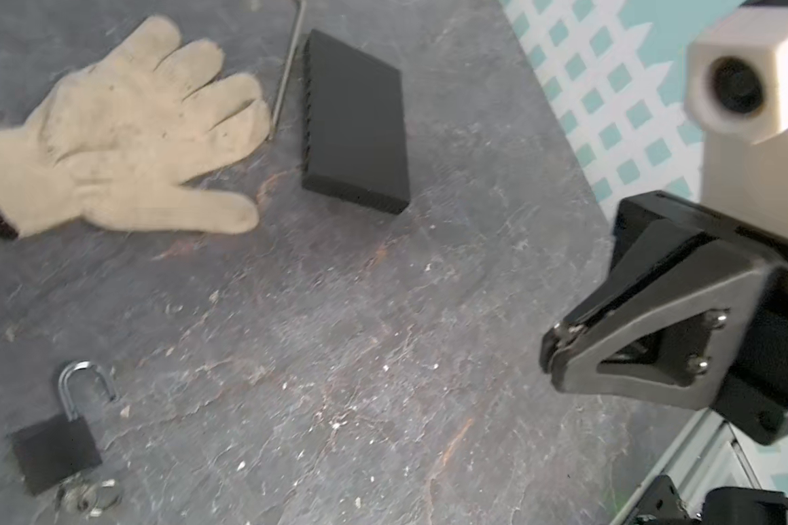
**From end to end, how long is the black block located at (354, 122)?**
165 millimeters.

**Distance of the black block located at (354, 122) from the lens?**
431 millimeters.

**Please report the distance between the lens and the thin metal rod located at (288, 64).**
438 millimeters.

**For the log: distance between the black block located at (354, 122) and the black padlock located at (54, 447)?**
325 millimeters.

